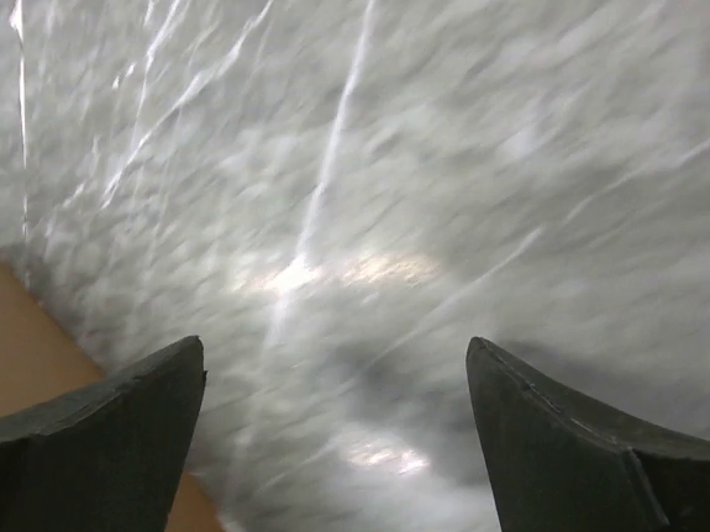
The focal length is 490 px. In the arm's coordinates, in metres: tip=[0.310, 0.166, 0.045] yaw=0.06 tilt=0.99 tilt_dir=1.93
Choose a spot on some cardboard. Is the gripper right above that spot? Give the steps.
Cardboard: at (5, 344)
Going straight down, the gripper lands at: (376, 344)
Error right in the picture ~ -0.148 m
Error up in the picture ~ -0.002 m
Picture right, in the arm's axes = (cos(yaw), sin(yaw)) = (cos(0.06), sin(0.06)) = (0.998, 0.060)
Picture up, in the arm's axes = (-sin(yaw), cos(yaw)) = (-0.060, 0.998)
Move = error right * picture right + error up * picture up = -0.148 * (0.998, 0.060) + (-0.002) * (-0.060, 0.998) = (-0.148, -0.011) m
New position = tip + move = (0.310, 0.166) + (-0.148, -0.011) = (0.162, 0.155) m
Length of the move = sqrt((-0.148)**2 + (-0.011)**2) = 0.148 m
Lined up (within 0.02 m)? 0.148 >= 0.02, so no
